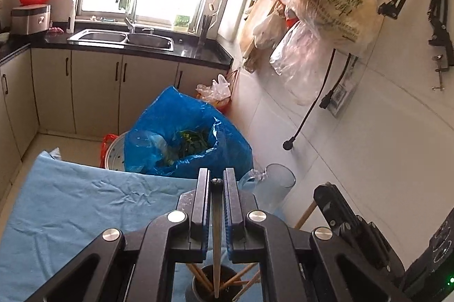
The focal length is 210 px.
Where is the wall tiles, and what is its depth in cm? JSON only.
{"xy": [392, 137], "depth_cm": 36.4}
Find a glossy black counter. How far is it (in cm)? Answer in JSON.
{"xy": [208, 55], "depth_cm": 149.0}
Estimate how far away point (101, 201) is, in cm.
42.3
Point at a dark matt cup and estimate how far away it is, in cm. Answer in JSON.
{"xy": [208, 298], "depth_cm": 25.9}
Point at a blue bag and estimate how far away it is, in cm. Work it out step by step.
Position in the image: (163, 123)
Edge pixels: (131, 128), (244, 138)
Span in pixels = √((244 - 131)² + (138 - 128)²) = 113 px
Physical span ≈ 42.1 cm
Distance from the camera = focal length · physical span / span in pixels = 210 · 42.1 / 113 = 78.2 cm
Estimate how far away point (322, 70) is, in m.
0.580
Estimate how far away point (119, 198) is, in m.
0.448
